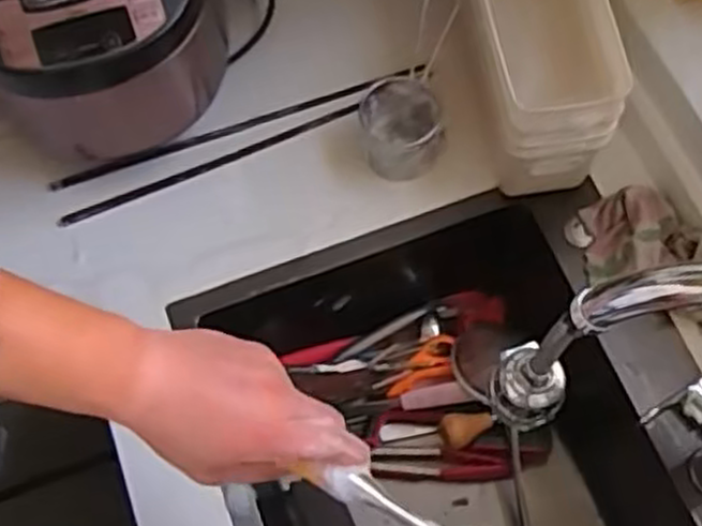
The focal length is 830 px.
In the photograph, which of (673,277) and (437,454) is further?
(437,454)

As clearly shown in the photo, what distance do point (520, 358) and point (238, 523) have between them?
309 mm

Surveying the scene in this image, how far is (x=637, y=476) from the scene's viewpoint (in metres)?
0.881

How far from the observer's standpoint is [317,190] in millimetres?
878

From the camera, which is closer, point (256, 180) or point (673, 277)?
point (673, 277)

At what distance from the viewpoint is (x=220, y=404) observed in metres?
0.505

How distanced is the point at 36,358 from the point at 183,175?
1.443 ft

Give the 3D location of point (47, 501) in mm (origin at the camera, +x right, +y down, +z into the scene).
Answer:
(-430, 341, 1177)

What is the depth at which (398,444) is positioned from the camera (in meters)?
0.965

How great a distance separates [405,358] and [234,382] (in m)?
0.465

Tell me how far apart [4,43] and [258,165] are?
271mm

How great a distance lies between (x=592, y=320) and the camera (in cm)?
45.6

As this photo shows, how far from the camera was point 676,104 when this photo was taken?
90.5 cm

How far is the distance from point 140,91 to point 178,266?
17.6 cm

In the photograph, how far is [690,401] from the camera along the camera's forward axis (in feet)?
2.173

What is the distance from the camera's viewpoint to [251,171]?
2.932 feet

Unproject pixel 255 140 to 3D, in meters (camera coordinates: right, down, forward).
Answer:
(-0.102, -0.129, 0.913)

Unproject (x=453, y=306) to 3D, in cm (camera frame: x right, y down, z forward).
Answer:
(12.3, 5.4, 98.7)

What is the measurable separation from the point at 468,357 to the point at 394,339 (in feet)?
0.292

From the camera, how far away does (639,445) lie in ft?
2.887
